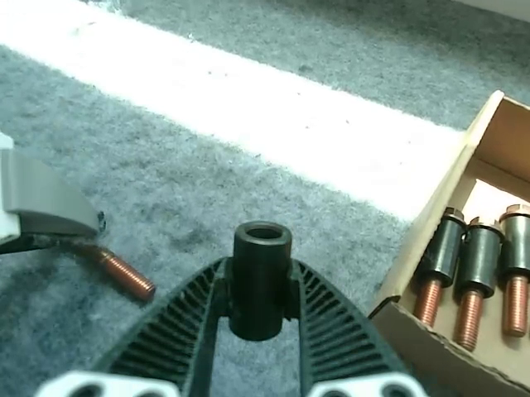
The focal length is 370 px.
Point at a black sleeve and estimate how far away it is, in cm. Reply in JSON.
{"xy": [261, 247], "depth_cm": 11.5}
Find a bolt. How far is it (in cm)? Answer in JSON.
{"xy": [125, 276], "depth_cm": 18.8}
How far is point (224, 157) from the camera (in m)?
0.242
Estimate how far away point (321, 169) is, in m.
0.242
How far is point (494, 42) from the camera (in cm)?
34.0
